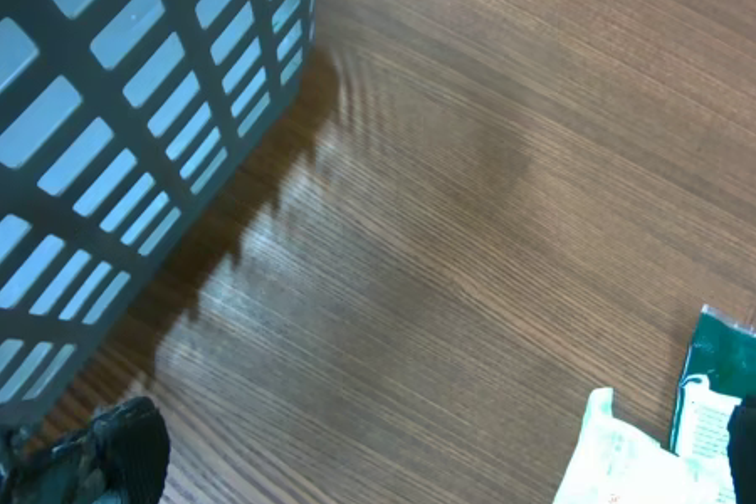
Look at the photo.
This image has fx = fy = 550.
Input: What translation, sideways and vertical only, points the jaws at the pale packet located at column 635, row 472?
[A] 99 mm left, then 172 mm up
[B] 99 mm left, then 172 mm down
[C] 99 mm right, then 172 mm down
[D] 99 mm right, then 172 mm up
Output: C
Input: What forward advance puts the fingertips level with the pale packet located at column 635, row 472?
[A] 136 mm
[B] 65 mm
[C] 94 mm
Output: A
